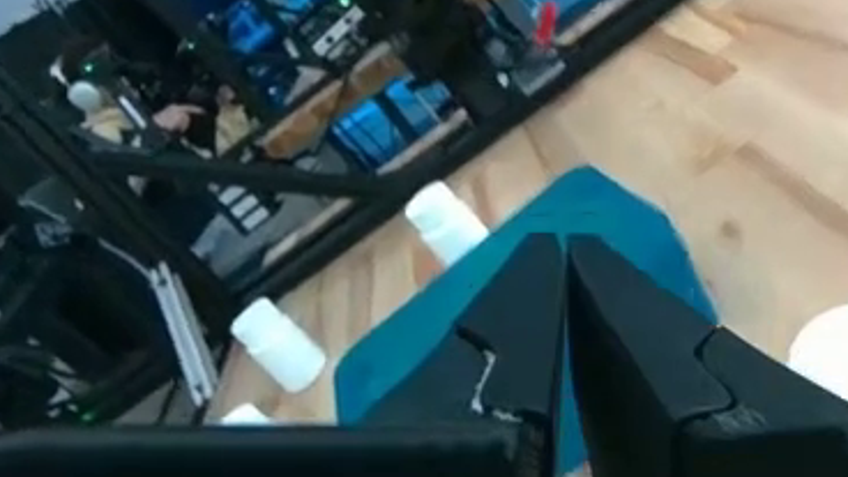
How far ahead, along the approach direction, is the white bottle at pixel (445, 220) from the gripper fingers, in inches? approx. 15.2 inches
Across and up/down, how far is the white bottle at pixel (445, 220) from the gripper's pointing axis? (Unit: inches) left 2.1 inches, then down 7.1 inches
